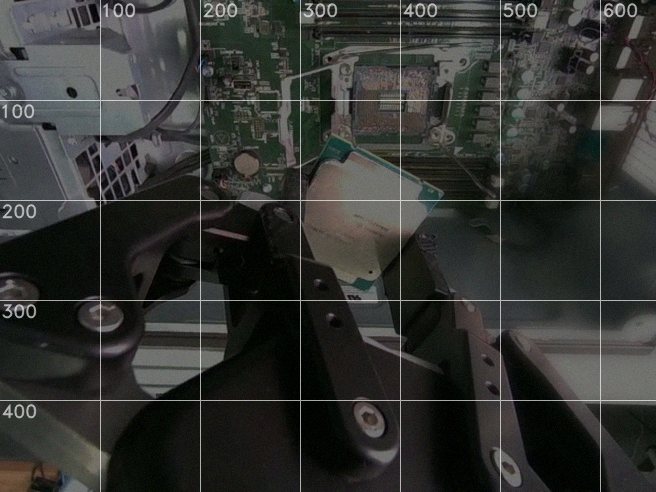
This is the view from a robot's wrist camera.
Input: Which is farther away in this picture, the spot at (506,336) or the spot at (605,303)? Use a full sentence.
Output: Of the two, the spot at (506,336) and the spot at (605,303), the farther is the spot at (605,303).
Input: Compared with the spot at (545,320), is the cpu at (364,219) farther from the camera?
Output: No.
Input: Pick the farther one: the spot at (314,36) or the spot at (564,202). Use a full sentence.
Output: Out of the spot at (314,36) and the spot at (564,202), the one further from the camera is the spot at (564,202).
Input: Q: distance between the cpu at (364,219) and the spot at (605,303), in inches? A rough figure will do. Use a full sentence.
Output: As the crow flies, the cpu at (364,219) to the spot at (605,303) is 8 inches.
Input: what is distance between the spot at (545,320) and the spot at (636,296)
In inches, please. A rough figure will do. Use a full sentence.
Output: The segment joining the spot at (545,320) and the spot at (636,296) has a length of 2 inches.
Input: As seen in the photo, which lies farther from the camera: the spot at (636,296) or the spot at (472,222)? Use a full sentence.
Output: For the spot at (636,296) versus the spot at (472,222), the deeper object is the spot at (472,222).
